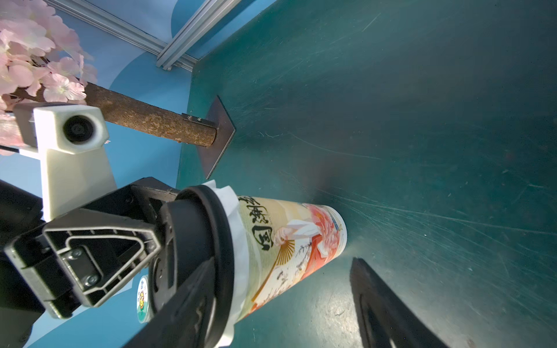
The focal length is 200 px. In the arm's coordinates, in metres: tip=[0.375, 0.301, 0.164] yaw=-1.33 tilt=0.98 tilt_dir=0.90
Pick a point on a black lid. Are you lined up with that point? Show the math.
Black lid: at (193, 240)
Going straight down, the gripper lands at: (378, 246)
Error right in the image ≈ -0.035 m
Error up in the image ≈ 0.015 m
Image right, in the arm's axes = (cos(yaw), sin(yaw)) = (cos(-1.33), sin(-1.33)) = (0.238, -0.971)
Image up, in the arm's axes = (-sin(yaw), cos(yaw)) = (0.971, 0.238)
Move = error right × image right + error up × image up = -0.035 × (0.238, -0.971) + 0.015 × (0.971, 0.238) = (0.006, 0.038) m
New position = tip + move = (0.375, 0.301) + (0.006, 0.038) = (0.381, 0.339) m
Length of the move = √(0.006² + 0.038²) = 0.038 m
Lined up (within 0.02 m)? 0.038 ≥ 0.02, so no
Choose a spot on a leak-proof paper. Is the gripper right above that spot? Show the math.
Leak-proof paper: at (239, 240)
Going straight down, the gripper lands at: (378, 246)
Error right in the image ≈ -0.025 m
Error up in the image ≈ 0.014 m
Image right, in the arm's axes = (cos(yaw), sin(yaw)) = (cos(-1.33), sin(-1.33)) = (0.238, -0.971)
Image up, in the arm's axes = (-sin(yaw), cos(yaw)) = (0.971, 0.238)
Move = error right × image right + error up × image up = -0.025 × (0.238, -0.971) + 0.014 × (0.971, 0.238) = (0.008, 0.028) m
New position = tip + move = (0.375, 0.301) + (0.008, 0.028) = (0.383, 0.329) m
Length of the move = √(0.008² + 0.028²) = 0.029 m
Lined up (within 0.02 m)? 0.029 ≥ 0.02, so no
